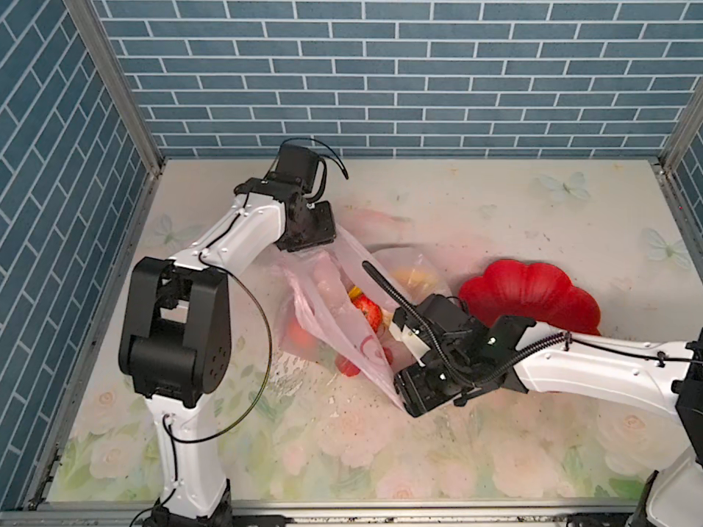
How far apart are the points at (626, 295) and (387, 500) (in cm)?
57.0
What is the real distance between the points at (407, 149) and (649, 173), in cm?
55.7
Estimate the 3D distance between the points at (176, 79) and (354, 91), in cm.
36.4
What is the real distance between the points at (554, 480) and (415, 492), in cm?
21.1
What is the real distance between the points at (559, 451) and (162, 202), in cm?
91.0
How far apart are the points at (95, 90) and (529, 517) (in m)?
1.06
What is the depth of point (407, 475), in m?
0.82
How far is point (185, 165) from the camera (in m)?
1.23
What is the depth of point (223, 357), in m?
0.56
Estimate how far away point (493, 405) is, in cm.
88.4
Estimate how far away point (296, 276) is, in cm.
80.6
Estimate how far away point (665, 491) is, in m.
0.60
